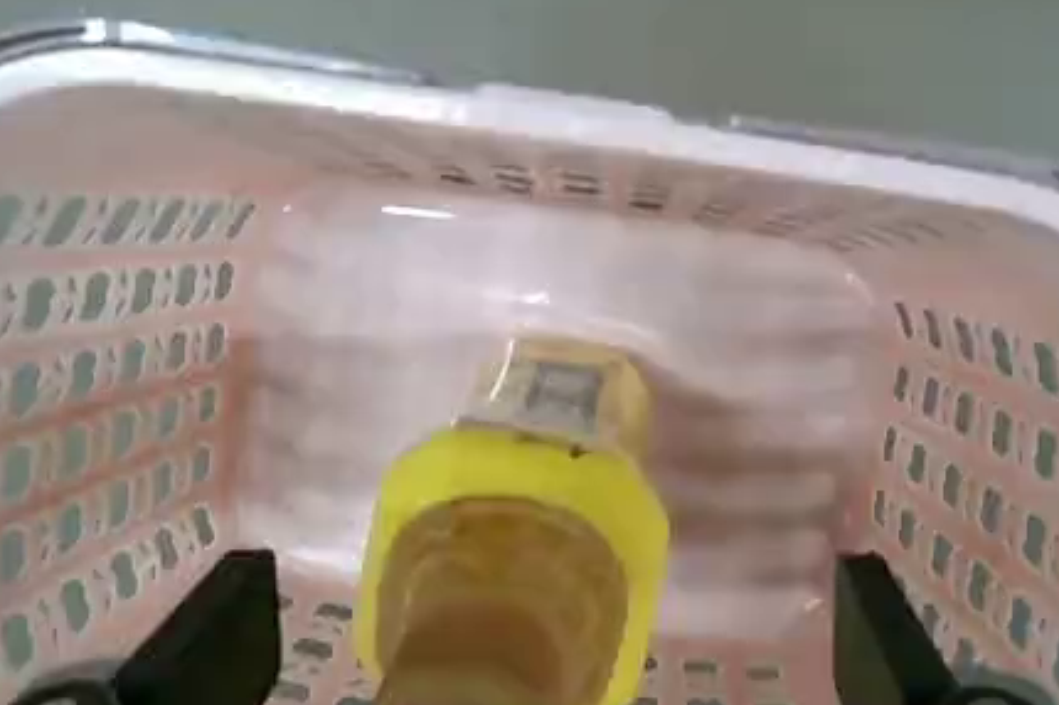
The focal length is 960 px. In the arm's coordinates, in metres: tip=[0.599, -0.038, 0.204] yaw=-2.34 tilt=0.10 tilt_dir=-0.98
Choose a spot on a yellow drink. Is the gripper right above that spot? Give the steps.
Yellow drink: pixel (513, 578)
Going straight down, the gripper lands at: (567, 529)
Offset right in the image ≈ -0.009 m
Offset up in the image ≈ -0.004 m
Image right, in the arm's axes = (cos(yaw), sin(yaw)) = (cos(-2.34), sin(-2.34)) = (-0.696, -0.718)
Image up, in the arm's axes = (-sin(yaw), cos(yaw)) = (0.718, -0.696)
Move = offset right · image right + offset up · image up = -0.009 · (-0.696, -0.718) + (-0.004) · (0.718, -0.696) = (0.003, 0.009) m
Target = tip + move = (0.599, -0.038) + (0.003, 0.009) = (0.602, -0.029) m
Length of the move = √(0.003² + 0.009²) = 0.009 m
Lined up (within 0.02 m)? 0.009 < 0.02, so yes
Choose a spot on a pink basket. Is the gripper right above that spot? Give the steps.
Pink basket: pixel (1052, 395)
Going straight down, the gripper lands at: (567, 529)
Offset right in the image ≈ 0.118 m
Offset up in the image ≈ 0.015 m
Image right, in the arm's axes = (cos(yaw), sin(yaw)) = (cos(-2.34), sin(-2.34)) = (-0.696, -0.718)
Image up, in the arm's axes = (-sin(yaw), cos(yaw)) = (0.718, -0.696)
Move = offset right · image right + offset up · image up = 0.118 · (-0.696, -0.718) + 0.015 · (0.718, -0.696) = (-0.071, -0.095) m
Target = tip + move = (0.599, -0.038) + (-0.071, -0.095) = (0.528, -0.133) m
Length of the move = √((-0.071)² + (-0.095)²) = 0.119 m
Lined up (within 0.02 m)? 0.119 ≥ 0.02, so no
